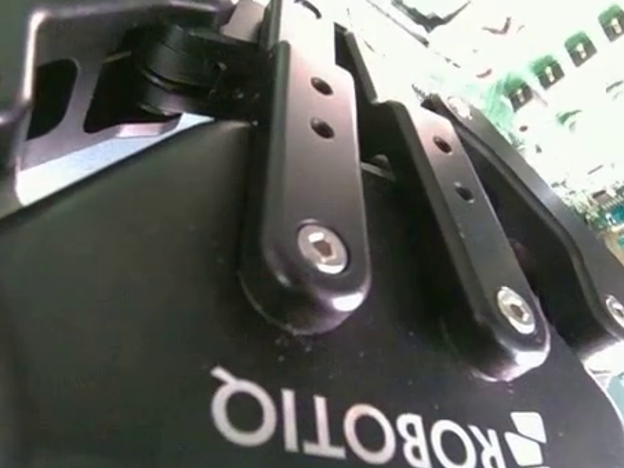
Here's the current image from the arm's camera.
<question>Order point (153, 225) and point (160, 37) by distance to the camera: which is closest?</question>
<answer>Point (153, 225).</answer>
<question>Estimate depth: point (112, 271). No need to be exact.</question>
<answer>66 millimetres.</answer>
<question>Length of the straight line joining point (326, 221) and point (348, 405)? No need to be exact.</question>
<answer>25 millimetres.</answer>
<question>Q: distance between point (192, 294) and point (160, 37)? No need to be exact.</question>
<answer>69 millimetres.</answer>
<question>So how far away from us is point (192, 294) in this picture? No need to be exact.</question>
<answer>69 millimetres.</answer>
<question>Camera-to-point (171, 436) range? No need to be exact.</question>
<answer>55 millimetres.</answer>
